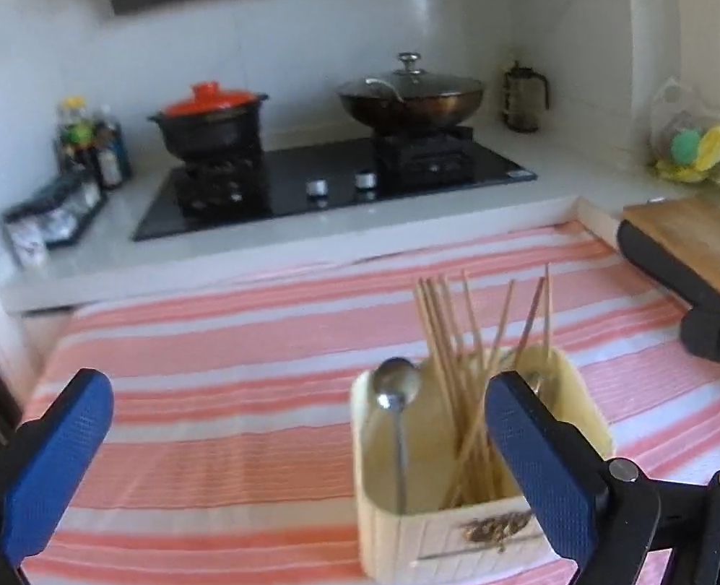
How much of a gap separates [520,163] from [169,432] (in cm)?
82.4

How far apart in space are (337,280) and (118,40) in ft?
2.842

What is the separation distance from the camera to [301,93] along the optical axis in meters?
1.074

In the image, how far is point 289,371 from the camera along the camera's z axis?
0.491 meters

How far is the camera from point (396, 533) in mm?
227

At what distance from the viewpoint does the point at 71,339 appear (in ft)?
1.775

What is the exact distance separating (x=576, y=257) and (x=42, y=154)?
107.1cm

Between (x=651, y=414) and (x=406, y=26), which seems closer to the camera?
(x=651, y=414)

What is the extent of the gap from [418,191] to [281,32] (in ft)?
1.952

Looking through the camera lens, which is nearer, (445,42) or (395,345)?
(395,345)

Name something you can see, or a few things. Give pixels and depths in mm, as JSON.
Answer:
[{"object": "holder", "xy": [445, 542], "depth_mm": 237}, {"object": "spoon", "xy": [398, 390], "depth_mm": 314}]

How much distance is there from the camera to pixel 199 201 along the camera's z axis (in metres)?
0.791

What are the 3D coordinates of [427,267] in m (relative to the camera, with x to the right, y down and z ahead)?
(0.101, -0.036, 0.660)

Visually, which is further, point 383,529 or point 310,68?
point 310,68

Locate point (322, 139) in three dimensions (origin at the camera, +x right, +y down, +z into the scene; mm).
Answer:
(-95, -405, 1136)

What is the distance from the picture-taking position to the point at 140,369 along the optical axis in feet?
1.617

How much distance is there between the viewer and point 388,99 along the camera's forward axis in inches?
29.71

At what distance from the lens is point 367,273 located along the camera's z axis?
2.153 feet
